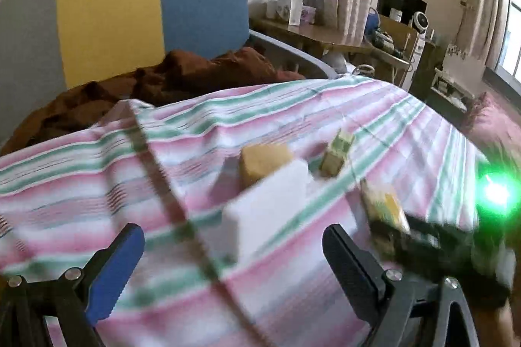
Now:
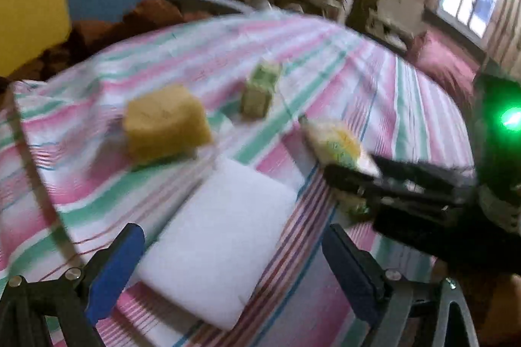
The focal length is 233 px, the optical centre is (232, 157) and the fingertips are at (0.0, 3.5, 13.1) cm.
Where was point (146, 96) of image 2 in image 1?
[252, 144]
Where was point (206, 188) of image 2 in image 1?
[289, 222]
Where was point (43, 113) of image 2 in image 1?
[166, 138]
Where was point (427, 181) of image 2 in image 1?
[445, 238]
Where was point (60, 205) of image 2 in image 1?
[189, 211]
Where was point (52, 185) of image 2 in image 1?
[181, 196]
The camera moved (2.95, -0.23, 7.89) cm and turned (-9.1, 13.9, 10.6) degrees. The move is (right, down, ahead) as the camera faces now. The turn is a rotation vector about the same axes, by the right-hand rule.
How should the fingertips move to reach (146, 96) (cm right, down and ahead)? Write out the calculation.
Same point in image 1: (252, 144)
Lens distortion: too large to triangulate
Depth ≈ 17.5 cm
Right of the camera ≈ -7.0 cm
Down from the camera ≈ -5.0 cm
Offset = (right, down, depth) - fingertips = (-7.0, -5.0, 17.5) - (0.0, 3.5, 13.1) = (-7.0, -8.5, 4.4) cm
Would the fingertips close on that exact spot? no
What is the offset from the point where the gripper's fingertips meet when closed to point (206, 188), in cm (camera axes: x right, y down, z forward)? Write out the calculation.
Same point in image 1: (289, 222)
Lens distortion: too large to triangulate
Depth ≈ 13.8 cm
Right of the camera = (x - centre x) × depth / focal length = (206 - 232) × 13.8 / 233 = -1.5 cm
Down from the camera = (y - centre y) × depth / focal length = (188 - 157) × 13.8 / 233 = 1.8 cm
Offset = (right, down, depth) - fingertips = (-1.5, 1.8, 13.8) - (0.0, 3.5, 13.1) = (-1.5, -1.7, 0.7) cm
Would the fingertips close on that exact spot? maybe
